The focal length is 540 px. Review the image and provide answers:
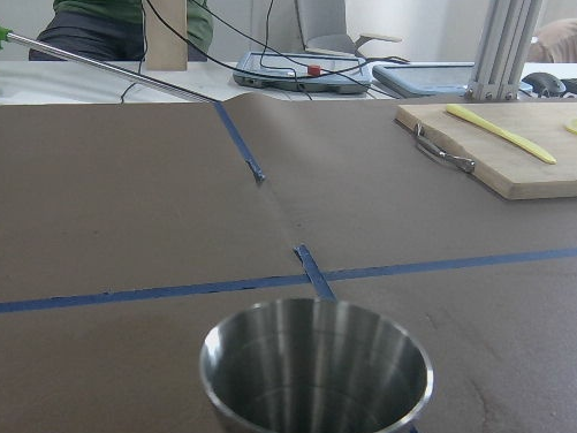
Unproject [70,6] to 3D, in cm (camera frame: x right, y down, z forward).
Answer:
(-58.5, -56.5, 143.9)

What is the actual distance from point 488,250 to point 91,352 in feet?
0.952

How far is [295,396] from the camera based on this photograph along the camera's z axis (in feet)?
0.623

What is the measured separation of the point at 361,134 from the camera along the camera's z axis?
2.042ft

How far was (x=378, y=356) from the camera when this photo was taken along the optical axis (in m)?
0.183

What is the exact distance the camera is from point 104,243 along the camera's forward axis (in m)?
0.374

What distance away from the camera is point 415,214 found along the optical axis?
0.452 meters

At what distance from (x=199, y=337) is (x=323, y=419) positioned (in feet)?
0.401

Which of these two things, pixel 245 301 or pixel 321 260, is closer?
pixel 245 301

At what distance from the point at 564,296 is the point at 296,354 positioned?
0.814ft

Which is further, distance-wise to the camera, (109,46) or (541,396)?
(109,46)

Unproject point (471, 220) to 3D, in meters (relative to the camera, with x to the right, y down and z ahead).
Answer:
(0.150, 0.004, 0.449)

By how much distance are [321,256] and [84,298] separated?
0.162 m

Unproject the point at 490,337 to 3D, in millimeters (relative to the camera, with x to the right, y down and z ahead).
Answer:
(118, 71, 316)

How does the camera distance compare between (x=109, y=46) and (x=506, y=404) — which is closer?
(x=506, y=404)

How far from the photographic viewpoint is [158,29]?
3.921 ft

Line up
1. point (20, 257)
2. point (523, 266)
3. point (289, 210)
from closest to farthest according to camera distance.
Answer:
point (20, 257), point (523, 266), point (289, 210)

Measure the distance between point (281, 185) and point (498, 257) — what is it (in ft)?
0.621

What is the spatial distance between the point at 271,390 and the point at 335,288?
0.165 m

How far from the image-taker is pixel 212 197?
45.2 centimetres

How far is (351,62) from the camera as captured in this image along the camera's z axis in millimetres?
1270

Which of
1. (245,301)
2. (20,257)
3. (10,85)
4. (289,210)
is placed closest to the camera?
(245,301)

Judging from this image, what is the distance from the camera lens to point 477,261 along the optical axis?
393 millimetres
